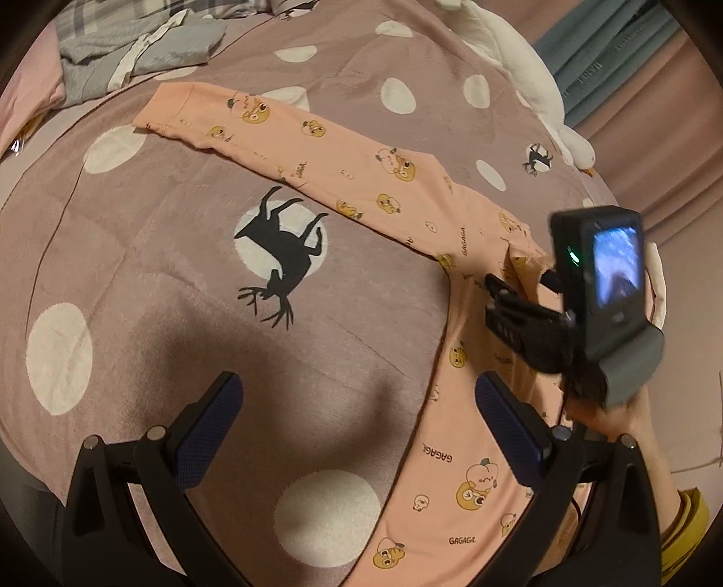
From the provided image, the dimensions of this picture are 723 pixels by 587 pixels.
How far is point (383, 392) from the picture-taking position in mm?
173

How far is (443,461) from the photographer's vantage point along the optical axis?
16.6 cm

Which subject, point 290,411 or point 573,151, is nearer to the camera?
point 290,411

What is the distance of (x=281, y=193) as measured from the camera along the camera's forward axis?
0.661 ft

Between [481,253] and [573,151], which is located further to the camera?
[573,151]

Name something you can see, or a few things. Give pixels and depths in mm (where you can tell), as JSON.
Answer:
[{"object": "peach garment", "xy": [456, 253], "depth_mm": 255}, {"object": "bed", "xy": [135, 253], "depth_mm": 132}, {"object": "white plush goose", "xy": [519, 67]}]

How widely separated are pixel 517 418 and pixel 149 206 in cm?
23.7

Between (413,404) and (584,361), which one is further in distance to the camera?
(413,404)

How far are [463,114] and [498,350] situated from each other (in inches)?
15.89

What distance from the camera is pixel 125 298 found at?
0.120 m

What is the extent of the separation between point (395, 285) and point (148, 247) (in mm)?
181

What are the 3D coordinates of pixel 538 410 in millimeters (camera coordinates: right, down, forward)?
(188, 121, 232)

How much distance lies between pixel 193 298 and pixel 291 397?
0.081 m

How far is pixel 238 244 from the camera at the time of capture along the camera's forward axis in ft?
0.555

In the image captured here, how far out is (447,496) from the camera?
155mm

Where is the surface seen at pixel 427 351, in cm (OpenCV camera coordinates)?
(4.9, 4.1, 20.1)

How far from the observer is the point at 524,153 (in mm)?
437

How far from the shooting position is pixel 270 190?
199mm
